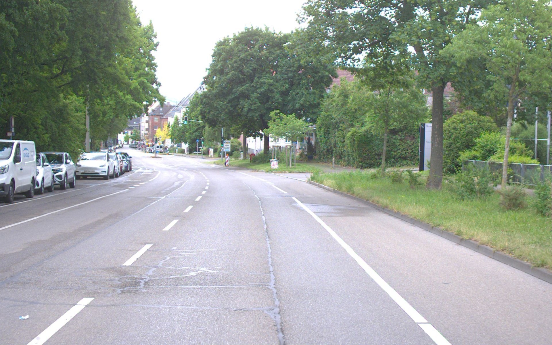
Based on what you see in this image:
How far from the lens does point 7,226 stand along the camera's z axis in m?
20.4

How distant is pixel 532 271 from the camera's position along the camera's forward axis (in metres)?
13.0

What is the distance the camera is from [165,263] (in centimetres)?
1381

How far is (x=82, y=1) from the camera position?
42338mm

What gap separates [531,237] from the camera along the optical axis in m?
15.9

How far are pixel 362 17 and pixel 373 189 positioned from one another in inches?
346

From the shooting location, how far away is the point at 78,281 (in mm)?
11832

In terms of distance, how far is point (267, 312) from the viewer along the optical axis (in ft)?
31.5

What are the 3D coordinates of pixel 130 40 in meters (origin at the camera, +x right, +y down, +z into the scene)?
(-6.65, -5.88, 45.40)

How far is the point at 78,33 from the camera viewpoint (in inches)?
1725

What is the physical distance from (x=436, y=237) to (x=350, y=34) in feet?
39.0

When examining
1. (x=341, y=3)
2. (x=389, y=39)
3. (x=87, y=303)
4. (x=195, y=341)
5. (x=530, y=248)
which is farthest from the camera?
(x=341, y=3)

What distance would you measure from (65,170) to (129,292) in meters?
30.1

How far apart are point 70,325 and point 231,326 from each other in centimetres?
143

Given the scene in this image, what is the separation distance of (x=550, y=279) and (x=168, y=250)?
624 cm

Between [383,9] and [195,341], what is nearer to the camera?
[195,341]

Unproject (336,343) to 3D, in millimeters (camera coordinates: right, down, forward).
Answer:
(515, 1435, 8158)

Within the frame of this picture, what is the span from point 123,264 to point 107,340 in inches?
219

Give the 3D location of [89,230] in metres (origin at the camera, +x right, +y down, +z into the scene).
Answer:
(-3.62, 1.20, 19.33)

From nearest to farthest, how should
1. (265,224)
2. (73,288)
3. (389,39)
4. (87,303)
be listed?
(87,303) → (73,288) → (265,224) → (389,39)

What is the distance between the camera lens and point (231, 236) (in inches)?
724

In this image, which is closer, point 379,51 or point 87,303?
point 87,303

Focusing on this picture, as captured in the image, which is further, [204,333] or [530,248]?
[530,248]
